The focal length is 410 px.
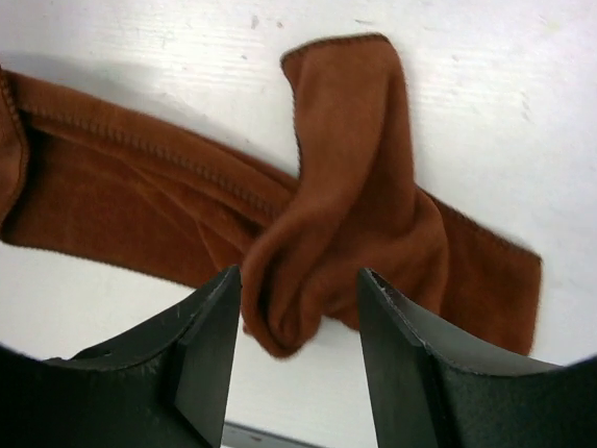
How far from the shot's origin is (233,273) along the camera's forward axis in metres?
0.136

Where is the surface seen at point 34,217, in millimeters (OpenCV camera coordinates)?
(-188, -5, 290)

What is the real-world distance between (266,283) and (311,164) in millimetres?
65

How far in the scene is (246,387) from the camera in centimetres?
28.5

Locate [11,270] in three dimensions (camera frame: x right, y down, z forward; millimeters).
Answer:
(-220, 36, 312)

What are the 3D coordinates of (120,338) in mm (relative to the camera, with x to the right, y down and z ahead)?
(-37, 24, 85)

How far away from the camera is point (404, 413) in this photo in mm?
78

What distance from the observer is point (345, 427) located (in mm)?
275

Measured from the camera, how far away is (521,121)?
0.215 m

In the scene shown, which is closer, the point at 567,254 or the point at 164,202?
the point at 567,254

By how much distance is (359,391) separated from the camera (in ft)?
0.875

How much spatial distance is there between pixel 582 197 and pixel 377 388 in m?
0.181

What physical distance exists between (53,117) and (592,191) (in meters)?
0.296

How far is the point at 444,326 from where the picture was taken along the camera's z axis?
0.091 meters

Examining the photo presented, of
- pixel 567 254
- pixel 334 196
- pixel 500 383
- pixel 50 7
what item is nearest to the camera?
pixel 500 383

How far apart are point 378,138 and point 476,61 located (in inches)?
2.75

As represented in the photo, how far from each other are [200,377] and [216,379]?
0.053 ft

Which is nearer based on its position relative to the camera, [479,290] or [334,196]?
[334,196]

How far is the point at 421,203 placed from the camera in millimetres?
221

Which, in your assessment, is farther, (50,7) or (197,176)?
(50,7)

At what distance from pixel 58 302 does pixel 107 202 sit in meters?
0.095

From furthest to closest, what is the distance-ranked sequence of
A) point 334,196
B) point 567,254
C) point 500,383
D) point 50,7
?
point 50,7 > point 567,254 > point 334,196 > point 500,383

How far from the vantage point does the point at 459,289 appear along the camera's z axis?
23.2 cm
